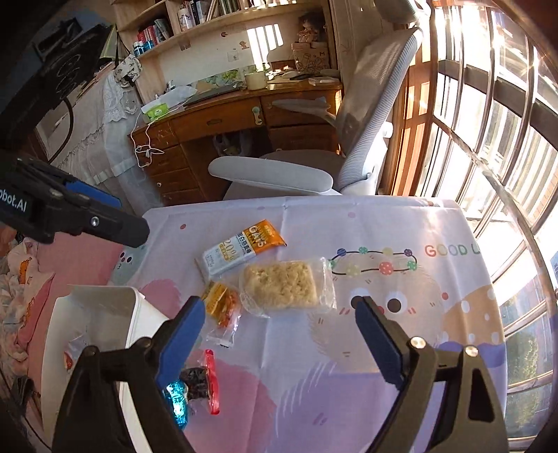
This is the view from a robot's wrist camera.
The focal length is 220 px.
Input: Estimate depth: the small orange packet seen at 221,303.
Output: about 0.244 m
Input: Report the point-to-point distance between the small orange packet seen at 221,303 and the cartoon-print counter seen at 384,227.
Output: about 0.250 m
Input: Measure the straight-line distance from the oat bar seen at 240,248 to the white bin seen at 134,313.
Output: about 0.164 m
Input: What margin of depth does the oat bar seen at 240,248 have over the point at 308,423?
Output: about 0.134 m
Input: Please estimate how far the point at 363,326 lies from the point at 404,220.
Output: about 0.256 m
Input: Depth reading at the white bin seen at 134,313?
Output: about 0.165 m
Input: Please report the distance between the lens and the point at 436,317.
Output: about 0.193 m
